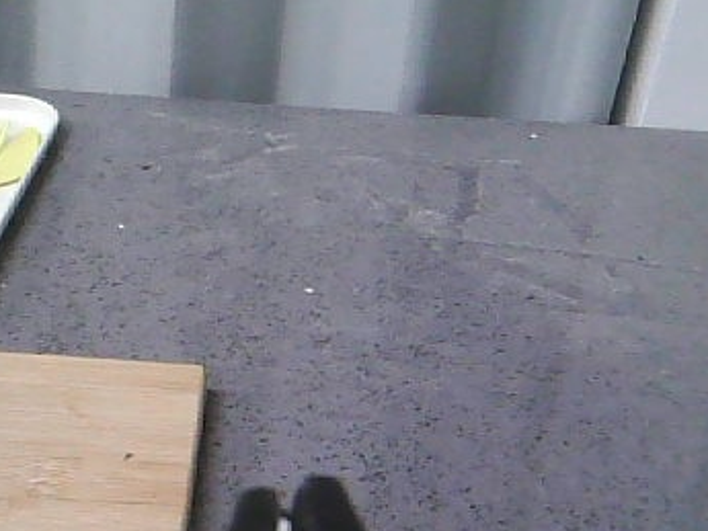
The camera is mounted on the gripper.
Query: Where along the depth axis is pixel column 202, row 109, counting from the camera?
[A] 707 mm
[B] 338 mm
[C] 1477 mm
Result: A
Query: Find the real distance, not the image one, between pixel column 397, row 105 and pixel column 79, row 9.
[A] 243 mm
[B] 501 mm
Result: A
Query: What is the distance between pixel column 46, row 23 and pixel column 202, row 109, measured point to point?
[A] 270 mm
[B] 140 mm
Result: B
